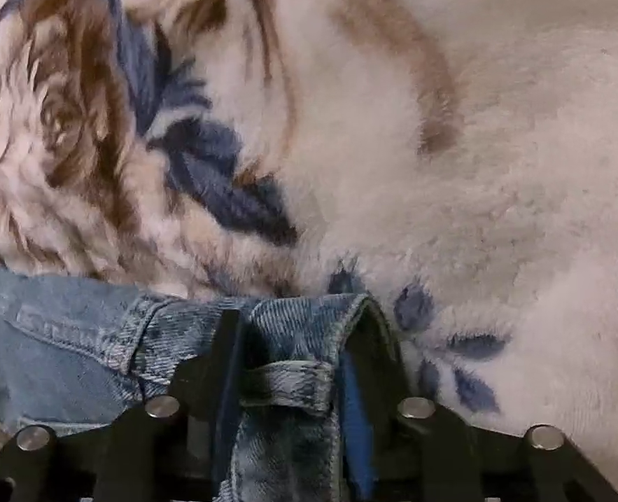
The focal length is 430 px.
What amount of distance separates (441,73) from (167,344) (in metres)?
0.11

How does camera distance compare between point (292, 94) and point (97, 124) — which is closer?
point (292, 94)

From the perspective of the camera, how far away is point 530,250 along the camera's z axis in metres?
0.10

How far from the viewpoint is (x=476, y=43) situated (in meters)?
0.09

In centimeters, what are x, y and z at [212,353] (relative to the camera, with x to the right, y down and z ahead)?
(-2.2, 2.4, 9.6)

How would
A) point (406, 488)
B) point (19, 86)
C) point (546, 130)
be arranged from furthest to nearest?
1. point (19, 86)
2. point (546, 130)
3. point (406, 488)

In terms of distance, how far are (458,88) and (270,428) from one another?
0.331 feet

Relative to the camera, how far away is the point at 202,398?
8.1 centimetres

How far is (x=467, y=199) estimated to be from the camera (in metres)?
0.10

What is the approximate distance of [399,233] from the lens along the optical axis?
0.11 m

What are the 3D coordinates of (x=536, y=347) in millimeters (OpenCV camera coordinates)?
(62, 27, 102)

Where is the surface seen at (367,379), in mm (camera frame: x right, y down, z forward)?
(13, 28, 88)

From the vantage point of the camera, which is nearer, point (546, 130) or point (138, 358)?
point (546, 130)

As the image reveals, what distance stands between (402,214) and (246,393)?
0.06 metres

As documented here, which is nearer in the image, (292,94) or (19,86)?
(292,94)

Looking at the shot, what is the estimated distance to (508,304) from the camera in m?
0.10

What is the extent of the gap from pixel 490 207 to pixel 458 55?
0.04 meters

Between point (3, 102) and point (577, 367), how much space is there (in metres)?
0.27

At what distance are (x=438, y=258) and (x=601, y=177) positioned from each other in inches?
1.85

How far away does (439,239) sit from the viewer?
0.344ft

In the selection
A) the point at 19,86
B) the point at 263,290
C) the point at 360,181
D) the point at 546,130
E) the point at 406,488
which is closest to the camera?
the point at 406,488

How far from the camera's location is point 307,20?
0.10 meters

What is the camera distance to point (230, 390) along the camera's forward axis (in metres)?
0.09
